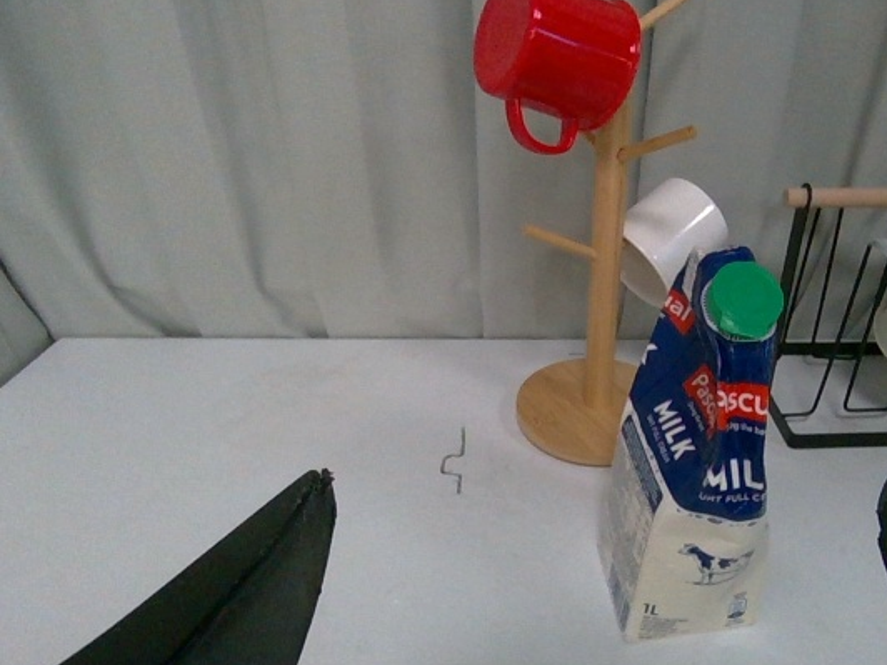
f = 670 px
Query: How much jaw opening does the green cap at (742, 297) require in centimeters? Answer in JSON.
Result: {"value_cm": 3}
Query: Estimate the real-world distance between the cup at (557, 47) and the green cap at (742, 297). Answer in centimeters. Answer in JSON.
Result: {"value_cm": 16}
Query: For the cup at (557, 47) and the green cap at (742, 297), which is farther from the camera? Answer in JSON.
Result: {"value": "cup"}
